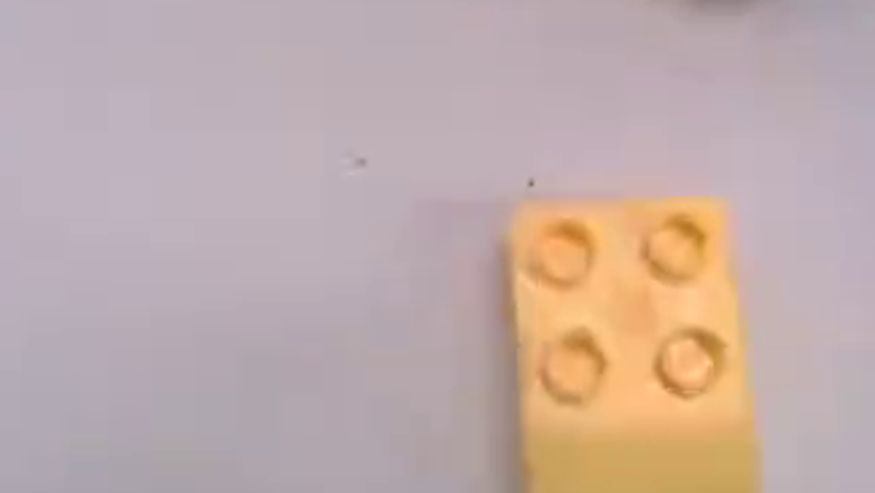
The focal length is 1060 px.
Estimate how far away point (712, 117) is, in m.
0.181
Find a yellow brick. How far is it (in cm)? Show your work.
Pixel: (634, 397)
Edge pixels: (520, 380), (743, 367)
Span in pixels = √((743 − 520)² + (380 − 367)²) = 223 px
True span ≈ 3.1 cm
Distance from the camera = focal length × true span / span in pixels = 1060 × 3.1 / 223 = 14.7 cm
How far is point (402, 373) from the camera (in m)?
0.165
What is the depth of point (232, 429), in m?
0.162
